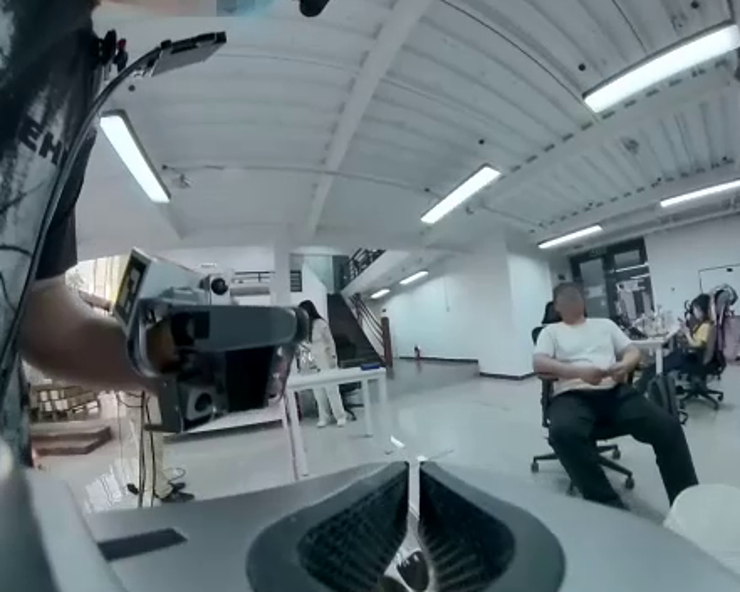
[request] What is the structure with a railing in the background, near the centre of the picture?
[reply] It is a staircase.
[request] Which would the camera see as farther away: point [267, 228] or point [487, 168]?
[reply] Point [267, 228]
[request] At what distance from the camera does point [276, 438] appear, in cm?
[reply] Around 253 cm
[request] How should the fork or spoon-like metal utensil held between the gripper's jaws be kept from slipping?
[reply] Grip it firmly by its handle.
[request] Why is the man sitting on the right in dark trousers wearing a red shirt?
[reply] His shirt is white, not red.
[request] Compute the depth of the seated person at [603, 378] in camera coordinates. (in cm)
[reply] Around 89 cm
